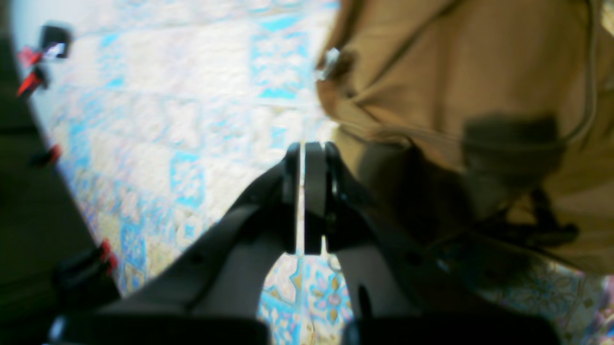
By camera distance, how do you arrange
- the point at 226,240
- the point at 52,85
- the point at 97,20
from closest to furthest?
1. the point at 226,240
2. the point at 97,20
3. the point at 52,85

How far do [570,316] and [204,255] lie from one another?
289mm

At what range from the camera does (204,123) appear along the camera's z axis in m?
0.36

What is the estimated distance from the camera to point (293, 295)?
0.33 meters

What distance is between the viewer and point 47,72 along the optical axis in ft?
2.00

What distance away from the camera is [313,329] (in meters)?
0.33

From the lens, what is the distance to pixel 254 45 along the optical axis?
30.7 cm

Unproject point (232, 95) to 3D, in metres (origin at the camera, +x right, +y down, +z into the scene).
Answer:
(-0.101, -0.102, 0.333)

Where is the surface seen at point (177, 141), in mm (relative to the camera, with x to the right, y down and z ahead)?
(-203, -51, 394)

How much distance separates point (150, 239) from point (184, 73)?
0.997ft

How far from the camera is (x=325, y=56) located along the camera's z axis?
0.26 meters

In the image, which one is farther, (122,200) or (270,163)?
(122,200)

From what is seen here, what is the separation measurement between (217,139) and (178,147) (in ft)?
0.28

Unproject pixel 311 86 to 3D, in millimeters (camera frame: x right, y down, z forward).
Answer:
(0, -97, 282)

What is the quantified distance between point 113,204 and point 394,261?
0.63 metres

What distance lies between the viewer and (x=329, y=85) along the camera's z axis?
0.26 m

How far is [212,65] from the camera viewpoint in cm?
34.0

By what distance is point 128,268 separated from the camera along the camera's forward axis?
0.54m

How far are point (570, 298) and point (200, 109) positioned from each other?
438 millimetres

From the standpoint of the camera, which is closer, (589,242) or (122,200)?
(589,242)

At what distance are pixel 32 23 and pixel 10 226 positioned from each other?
1.610 feet

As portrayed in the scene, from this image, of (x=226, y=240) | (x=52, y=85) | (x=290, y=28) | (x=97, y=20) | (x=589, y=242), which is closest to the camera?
(x=226, y=240)

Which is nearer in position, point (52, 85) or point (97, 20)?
point (97, 20)
